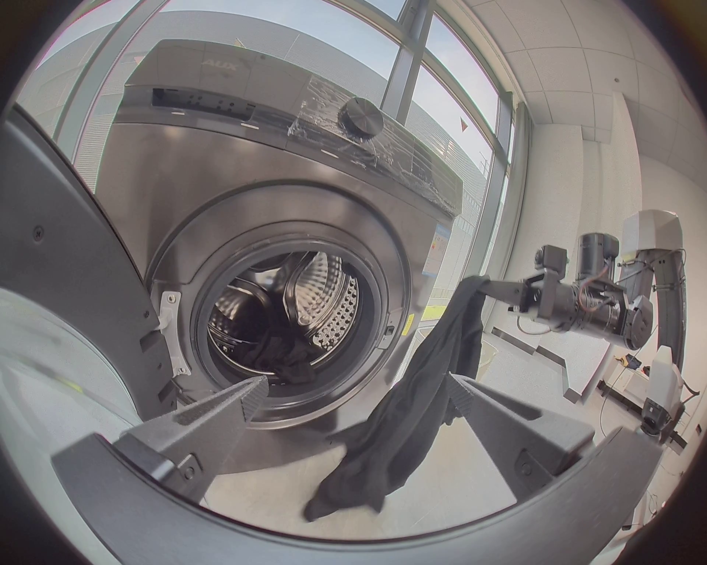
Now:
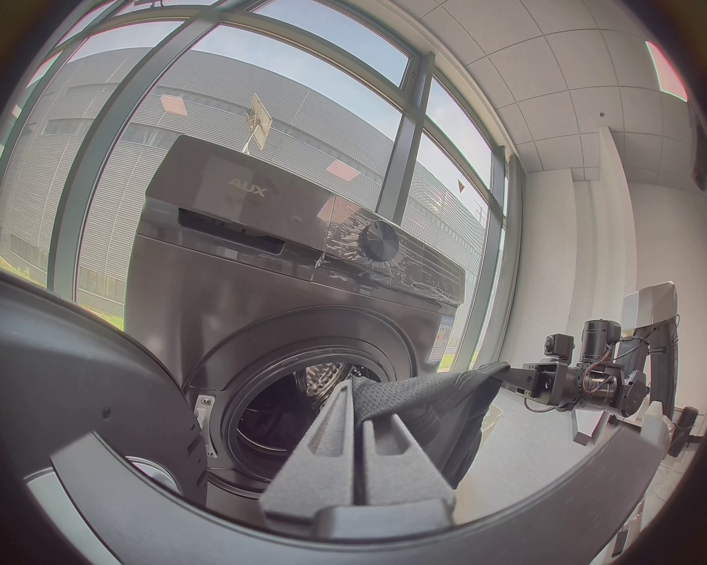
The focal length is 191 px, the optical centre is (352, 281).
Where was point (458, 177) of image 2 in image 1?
[460, 115]
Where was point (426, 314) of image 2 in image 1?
[418, 214]
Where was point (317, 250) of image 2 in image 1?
[290, 115]
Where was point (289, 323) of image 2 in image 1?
[260, 197]
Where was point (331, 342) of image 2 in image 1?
[309, 227]
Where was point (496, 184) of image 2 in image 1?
[502, 129]
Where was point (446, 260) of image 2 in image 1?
[441, 163]
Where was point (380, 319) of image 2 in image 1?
[366, 208]
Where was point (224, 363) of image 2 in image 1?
[189, 247]
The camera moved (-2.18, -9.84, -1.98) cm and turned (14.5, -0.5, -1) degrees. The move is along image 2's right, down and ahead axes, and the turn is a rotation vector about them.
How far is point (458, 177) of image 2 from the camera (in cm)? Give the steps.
In image 1: (460, 115)
Lens distortion: too large to triangulate
Depth by eye ≈ 146.0 cm
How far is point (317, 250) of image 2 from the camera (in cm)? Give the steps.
In image 1: (290, 115)
Lens distortion: too large to triangulate
Depth by eye ≈ 22.3 cm
